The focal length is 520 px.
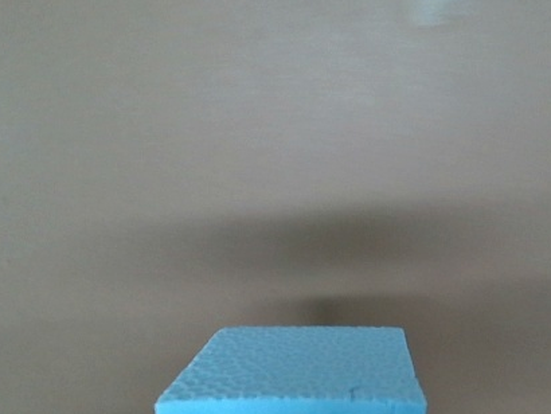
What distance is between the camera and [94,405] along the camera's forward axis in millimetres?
282

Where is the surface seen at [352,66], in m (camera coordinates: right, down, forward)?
(0.035, -0.063, 0.238)

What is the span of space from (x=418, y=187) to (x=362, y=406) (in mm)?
148

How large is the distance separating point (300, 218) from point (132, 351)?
0.113 metres

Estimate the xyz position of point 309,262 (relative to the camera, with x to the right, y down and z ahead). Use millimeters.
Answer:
(17, 28, 254)

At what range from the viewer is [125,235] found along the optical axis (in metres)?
0.265

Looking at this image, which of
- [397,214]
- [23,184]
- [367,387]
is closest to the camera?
[367,387]

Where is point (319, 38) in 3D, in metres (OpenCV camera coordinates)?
(0.020, -0.075, 0.239)

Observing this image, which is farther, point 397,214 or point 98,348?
point 98,348

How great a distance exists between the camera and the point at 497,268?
242 mm

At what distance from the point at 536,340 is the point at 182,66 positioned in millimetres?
216

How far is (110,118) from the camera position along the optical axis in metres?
0.258

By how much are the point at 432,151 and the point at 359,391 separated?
5.85 inches

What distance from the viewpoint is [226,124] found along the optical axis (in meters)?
0.250

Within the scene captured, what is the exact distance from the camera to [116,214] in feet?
0.868

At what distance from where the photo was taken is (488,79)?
23.0 cm

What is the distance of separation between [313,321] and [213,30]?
0.476ft

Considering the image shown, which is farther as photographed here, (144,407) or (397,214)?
(144,407)

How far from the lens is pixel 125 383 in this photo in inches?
10.94

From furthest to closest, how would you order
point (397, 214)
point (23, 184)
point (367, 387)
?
point (23, 184) > point (397, 214) > point (367, 387)

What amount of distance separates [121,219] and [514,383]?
0.214 metres

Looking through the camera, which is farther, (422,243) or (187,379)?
(422,243)

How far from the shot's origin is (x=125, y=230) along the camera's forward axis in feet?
0.869
